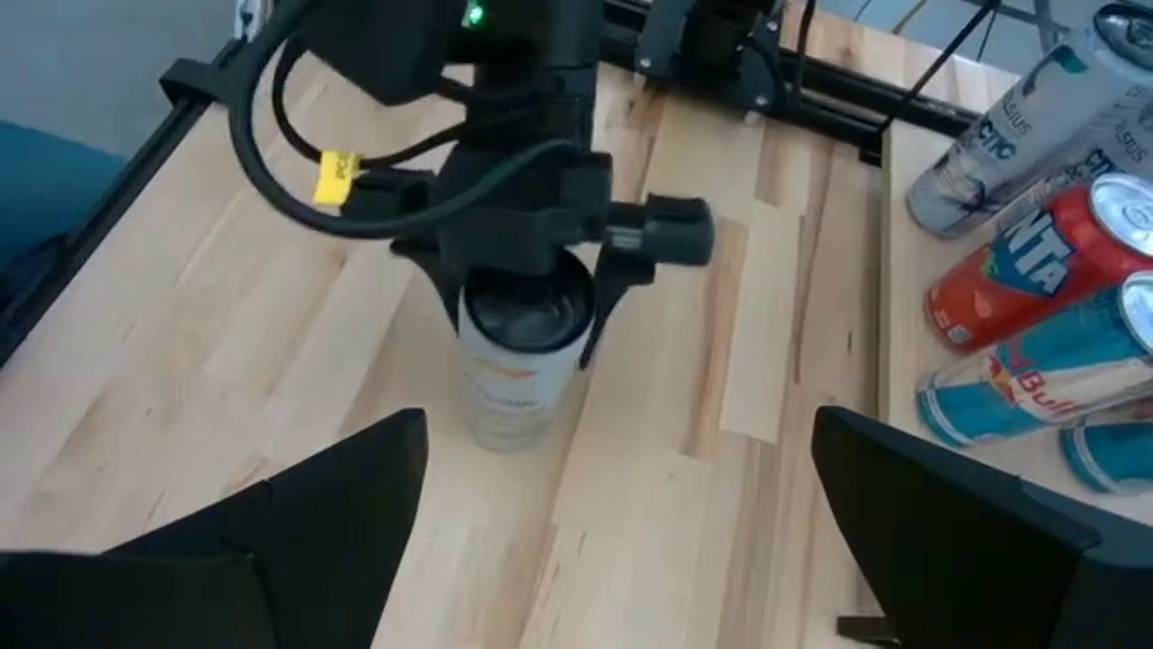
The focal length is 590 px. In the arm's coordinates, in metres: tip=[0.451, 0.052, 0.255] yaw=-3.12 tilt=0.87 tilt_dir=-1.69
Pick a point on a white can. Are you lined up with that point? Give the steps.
White can: pixel (526, 314)
Where the gripper would land if lowered vertically: (516, 571)
Offset right in the picture ≈ -0.010 m
Offset up in the picture ≈ 0.100 m
Picture right, in the arm's axes = (cos(yaw), sin(yaw)) = (cos(-3.12), sin(-3.12)) = (-1.000, -0.022)
Picture up, in the arm's axes = (-sin(yaw), cos(yaw)) = (0.022, -1.000)
Move = offset right × picture right + offset up × picture up = -0.010 × (-1.000, -0.022) + 0.100 × (0.022, -1.000) = (0.012, -0.100) m
Goal = tip + move = (0.451, 0.052) + (0.012, -0.100) = (0.463, -0.048) m
Length of the move = √(0.012² + (-0.100)²) = 0.101 m
Lined up (within 0.02 m)? 0.101 ≥ 0.02, so no
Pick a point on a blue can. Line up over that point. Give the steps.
Blue can: pixel (1107, 440)
Where the gripper would land if lowered vertically: (516, 571)
Offset right in the picture ≈ 0.347 m
Offset up in the picture ≈ 0.071 m
Picture right, in the arm's axes = (cos(yaw), sin(yaw)) = (cos(-3.12), sin(-3.12)) = (-1.000, -0.022)
Picture up, in the arm's axes = (-sin(yaw), cos(yaw)) = (0.022, -1.000)
Move = offset right × picture right + offset up × picture up = 0.347 × (-1.000, -0.022) + 0.071 × (0.022, -1.000) = (-0.345, -0.079) m
Goal = tip + move = (0.451, 0.052) + (-0.345, -0.079) = (0.106, -0.027) m
Length of the move = √((-0.345)² + (-0.079)²) = 0.354 m
Lined up before the move (within 0.02 m)? 0.354 ≥ 0.02, so no
